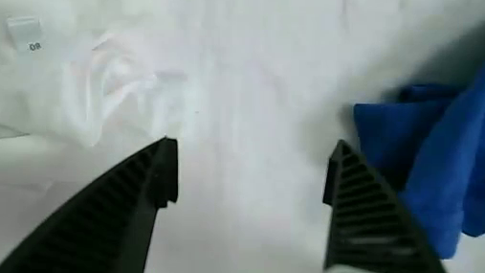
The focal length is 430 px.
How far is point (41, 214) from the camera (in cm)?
24.7
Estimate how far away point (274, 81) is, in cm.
21.5
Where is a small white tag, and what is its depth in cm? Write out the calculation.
Position in the image: (25, 29)
Endpoints: (23, 17), (25, 51)
Size in the image = sqrt((25 - 23)^2 + (51 - 17)^2) = 34 px
Actual size ≈ 1.5 cm
Distance from the camera = focal length * actual size / size in the image = 430 * 1.5 / 34 = 19.0 cm
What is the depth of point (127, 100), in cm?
20.8
